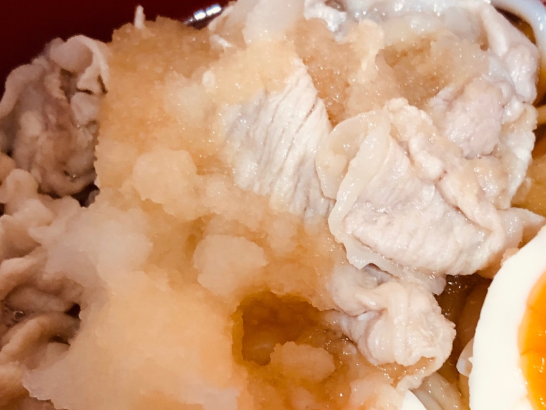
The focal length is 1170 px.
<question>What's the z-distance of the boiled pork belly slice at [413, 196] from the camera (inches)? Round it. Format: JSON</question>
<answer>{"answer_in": 7}</answer>
